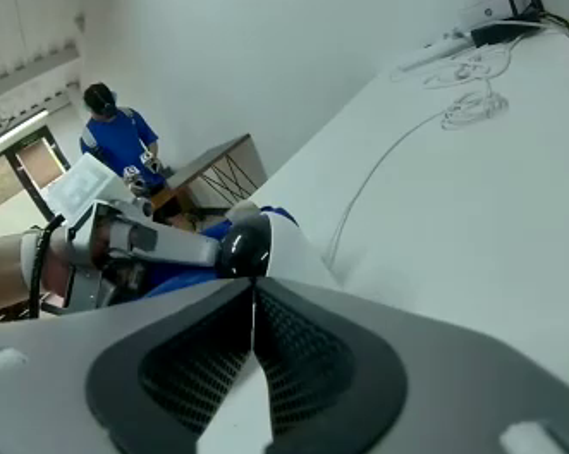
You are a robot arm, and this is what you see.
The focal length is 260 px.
**Question:** Relative to the camera, is the spot at pixel (282, 153) nearer than the spot at pixel (490, 257)? True or false?
**Answer:** false

**Question:** Along the viewing direction, how far away is the spot at pixel (62, 107)?
**Answer:** around 9.5ft

**Question:** Distance of the spot at pixel (116, 153) from the lens?
**Answer:** around 4.7ft

**Question:** Tell me the distance between the camera and the spot at pixel (153, 119).
**Answer:** around 6.6ft

**Question:** How far are the spot at pixel (55, 42) and the spot at pixel (282, 153) from each other?
**Answer:** around 9.9ft

**Question:** Depth of the spot at pixel (318, 162) from the viewer?
**Answer:** around 1.6ft

**Question:** What depth would a depth sensor at the camera report for the spot at pixel (55, 42)?
**Answer:** around 5.8ft

